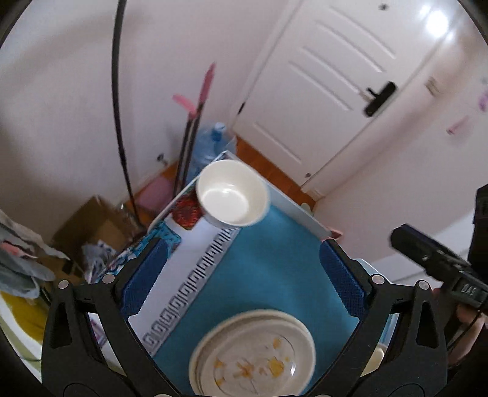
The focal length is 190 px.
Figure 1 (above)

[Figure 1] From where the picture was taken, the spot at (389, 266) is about 49.6cm away.
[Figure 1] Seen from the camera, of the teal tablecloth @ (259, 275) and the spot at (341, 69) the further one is the spot at (341, 69).
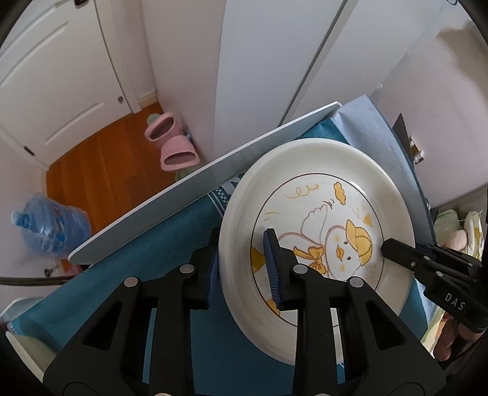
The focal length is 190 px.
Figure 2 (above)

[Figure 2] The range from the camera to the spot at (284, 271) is 8.2cm.
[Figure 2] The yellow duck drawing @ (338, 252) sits 14.6cm from the camera.
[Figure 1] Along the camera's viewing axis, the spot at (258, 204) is 32.5cm out.
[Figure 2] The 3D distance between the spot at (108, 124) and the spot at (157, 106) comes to 37.9cm.
